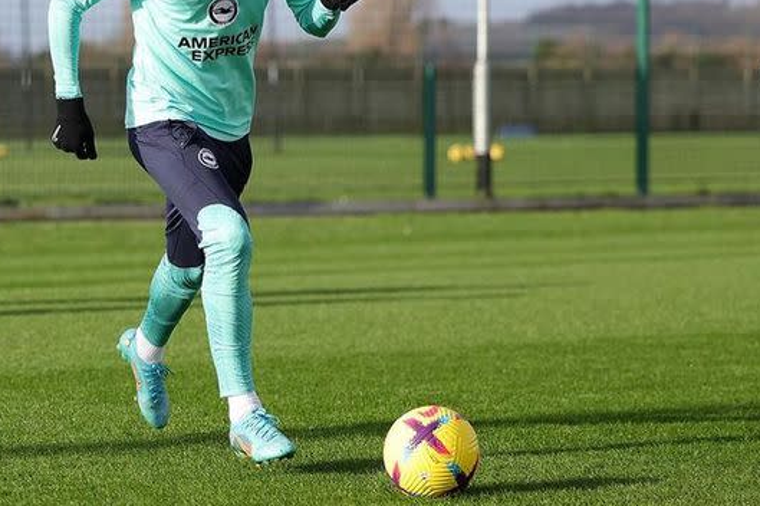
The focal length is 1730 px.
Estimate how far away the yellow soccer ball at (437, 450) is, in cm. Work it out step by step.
Edge pixels: (382, 452), (481, 452)
Physical span ≈ 31.2 cm
Span in the image = 481 - 382 = 99 px
Depth = focal length * physical span / span in the image = 1730 * 31.2 / 99 = 545.2 cm
